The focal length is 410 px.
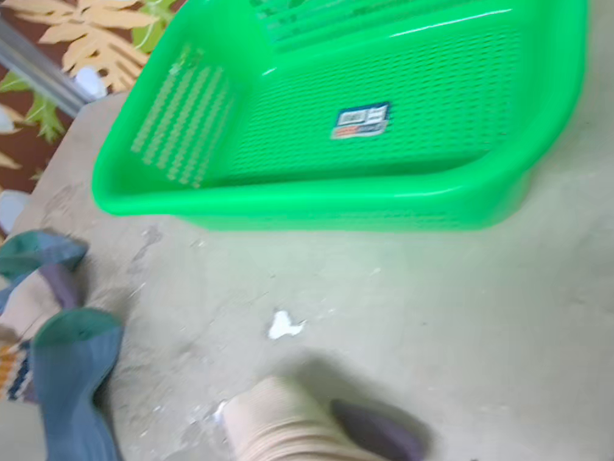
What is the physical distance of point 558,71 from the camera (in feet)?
0.57

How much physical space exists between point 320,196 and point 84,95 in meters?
0.74

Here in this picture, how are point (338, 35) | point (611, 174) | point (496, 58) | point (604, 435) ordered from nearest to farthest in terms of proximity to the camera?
point (604, 435)
point (611, 174)
point (496, 58)
point (338, 35)

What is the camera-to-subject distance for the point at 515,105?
0.950 feet

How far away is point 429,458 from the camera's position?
0.711 ft

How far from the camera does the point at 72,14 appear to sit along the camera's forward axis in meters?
0.66

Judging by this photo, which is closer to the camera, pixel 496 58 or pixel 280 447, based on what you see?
pixel 280 447

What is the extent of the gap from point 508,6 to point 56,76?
0.74 metres

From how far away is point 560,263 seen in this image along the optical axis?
0.23 m

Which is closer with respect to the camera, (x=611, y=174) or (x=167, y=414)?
(x=611, y=174)

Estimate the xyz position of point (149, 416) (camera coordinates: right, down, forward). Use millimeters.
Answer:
(-128, 145, 352)

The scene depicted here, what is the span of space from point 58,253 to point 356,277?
39.0cm

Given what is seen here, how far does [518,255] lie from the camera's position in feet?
0.80

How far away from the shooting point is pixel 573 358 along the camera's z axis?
20.0 centimetres

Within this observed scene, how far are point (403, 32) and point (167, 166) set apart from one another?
25.3cm

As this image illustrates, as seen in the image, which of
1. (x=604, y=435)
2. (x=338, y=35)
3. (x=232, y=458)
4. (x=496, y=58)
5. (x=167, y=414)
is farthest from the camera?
(x=338, y=35)

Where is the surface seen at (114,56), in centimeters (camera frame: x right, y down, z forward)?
(-29.5, -25.1, 71.2)

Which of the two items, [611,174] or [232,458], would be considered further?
[232,458]

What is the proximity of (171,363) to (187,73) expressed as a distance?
0.27 metres

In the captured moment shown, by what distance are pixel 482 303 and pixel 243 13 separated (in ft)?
1.21

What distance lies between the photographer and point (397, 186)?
0.19m

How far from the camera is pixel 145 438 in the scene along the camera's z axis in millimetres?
342

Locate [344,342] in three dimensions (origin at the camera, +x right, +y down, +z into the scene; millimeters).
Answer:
(27, 73, 282)
